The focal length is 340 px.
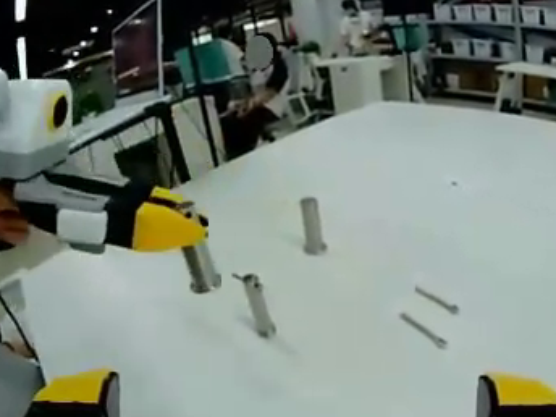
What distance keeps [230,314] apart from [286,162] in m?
0.432

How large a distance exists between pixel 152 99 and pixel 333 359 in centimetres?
68.0

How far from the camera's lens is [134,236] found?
19.6 cm

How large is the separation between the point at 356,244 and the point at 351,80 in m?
3.331

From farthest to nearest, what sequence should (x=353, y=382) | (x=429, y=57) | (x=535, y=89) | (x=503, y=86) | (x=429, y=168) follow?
(x=429, y=57) > (x=535, y=89) > (x=503, y=86) > (x=429, y=168) > (x=353, y=382)

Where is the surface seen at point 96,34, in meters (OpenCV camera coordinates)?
(-2.793, -2.720, 4.250)

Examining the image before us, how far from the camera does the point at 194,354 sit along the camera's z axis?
11.06 inches

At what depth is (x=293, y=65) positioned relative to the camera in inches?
125.14

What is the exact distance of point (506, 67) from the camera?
237.1 centimetres

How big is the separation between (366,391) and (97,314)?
0.310 meters

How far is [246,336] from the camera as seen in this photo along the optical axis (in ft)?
0.960

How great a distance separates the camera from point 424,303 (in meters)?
0.287

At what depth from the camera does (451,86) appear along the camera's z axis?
480.4 cm

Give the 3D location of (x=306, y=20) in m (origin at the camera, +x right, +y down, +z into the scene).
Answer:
(0.498, -3.401, 5.492)

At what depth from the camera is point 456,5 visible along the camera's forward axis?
13.685 feet

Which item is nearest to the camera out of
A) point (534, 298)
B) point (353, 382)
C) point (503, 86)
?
point (353, 382)

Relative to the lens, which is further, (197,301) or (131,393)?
(197,301)

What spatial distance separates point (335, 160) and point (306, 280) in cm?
36.0

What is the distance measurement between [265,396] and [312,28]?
6.315 m

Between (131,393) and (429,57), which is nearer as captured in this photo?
(131,393)

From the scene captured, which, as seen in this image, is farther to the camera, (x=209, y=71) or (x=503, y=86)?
(x=503, y=86)

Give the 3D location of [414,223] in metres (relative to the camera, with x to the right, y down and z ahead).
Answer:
(0.173, 0.018, 0.410)

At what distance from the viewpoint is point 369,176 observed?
1.847 feet
